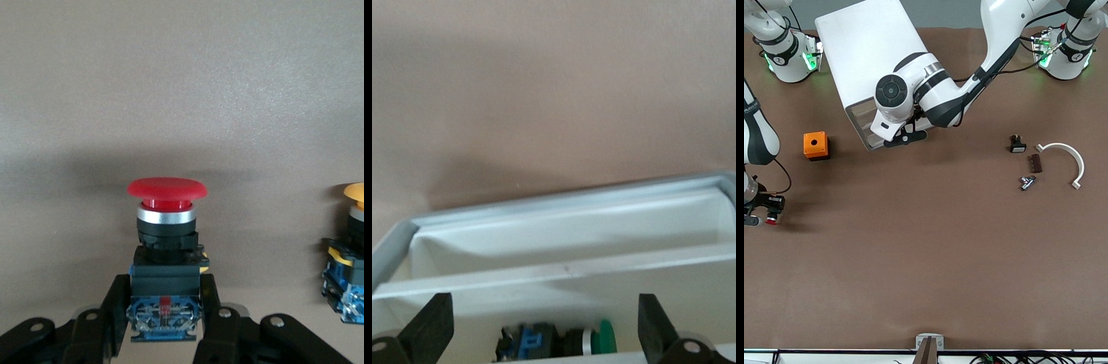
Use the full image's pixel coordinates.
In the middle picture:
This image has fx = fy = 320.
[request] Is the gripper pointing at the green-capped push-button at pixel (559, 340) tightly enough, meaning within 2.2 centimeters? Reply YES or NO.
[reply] NO
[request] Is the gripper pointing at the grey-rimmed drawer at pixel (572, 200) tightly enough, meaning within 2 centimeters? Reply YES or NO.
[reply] NO
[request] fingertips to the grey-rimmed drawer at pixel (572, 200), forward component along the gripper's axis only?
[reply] 9.2 centimeters
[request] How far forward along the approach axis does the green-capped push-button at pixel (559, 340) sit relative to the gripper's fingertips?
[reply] 4.0 centimeters
